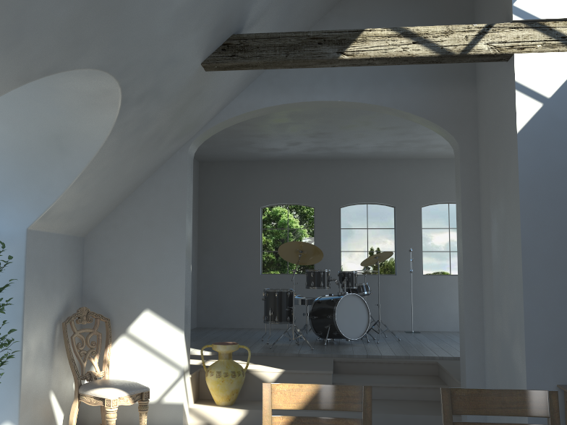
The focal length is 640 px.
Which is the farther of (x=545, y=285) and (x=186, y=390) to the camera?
(x=186, y=390)

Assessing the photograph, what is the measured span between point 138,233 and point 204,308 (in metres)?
5.28

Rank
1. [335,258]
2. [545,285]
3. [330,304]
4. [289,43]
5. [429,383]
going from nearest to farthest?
[545,285], [289,43], [429,383], [330,304], [335,258]

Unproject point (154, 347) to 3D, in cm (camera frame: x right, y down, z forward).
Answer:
(-123, 128, 607)

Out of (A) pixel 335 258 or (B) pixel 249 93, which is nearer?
(B) pixel 249 93

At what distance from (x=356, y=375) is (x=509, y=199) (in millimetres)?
3223

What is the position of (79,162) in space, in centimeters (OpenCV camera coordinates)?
(-158, -39, 493)

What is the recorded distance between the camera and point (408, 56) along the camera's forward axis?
486 centimetres

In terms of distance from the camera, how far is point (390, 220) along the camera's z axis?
36.8 ft

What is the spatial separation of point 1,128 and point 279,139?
5.19m

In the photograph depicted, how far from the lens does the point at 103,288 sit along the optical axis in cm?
616

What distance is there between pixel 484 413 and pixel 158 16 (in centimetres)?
289

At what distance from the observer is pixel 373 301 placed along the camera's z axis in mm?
11018

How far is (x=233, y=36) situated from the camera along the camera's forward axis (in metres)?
4.98

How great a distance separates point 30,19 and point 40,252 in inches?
105

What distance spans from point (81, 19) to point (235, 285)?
819cm

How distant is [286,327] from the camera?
36.4ft

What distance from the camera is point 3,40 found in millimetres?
3062

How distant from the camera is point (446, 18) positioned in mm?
6127

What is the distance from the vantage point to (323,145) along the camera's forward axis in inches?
394

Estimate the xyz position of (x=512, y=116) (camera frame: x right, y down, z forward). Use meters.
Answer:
(1.70, -0.72, 4.84)

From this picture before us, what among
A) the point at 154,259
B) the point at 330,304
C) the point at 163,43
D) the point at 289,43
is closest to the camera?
the point at 163,43

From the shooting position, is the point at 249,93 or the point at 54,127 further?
the point at 249,93
